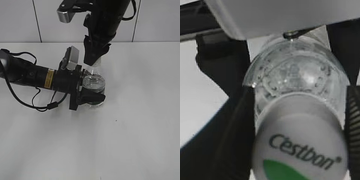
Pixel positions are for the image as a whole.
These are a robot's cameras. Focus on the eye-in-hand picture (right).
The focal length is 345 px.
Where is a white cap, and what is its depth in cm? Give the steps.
Location: (298, 162)
Opposite edges: (254, 149), (346, 149)
Apparent size = 346 - 254 = 92 px
Physical size: about 2.9 cm
Distance from the camera = focal length * physical size / apparent size = 345 * 2.9 / 92 = 10.9 cm
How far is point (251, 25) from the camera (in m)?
0.115
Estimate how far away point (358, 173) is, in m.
0.101
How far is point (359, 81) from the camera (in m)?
0.282
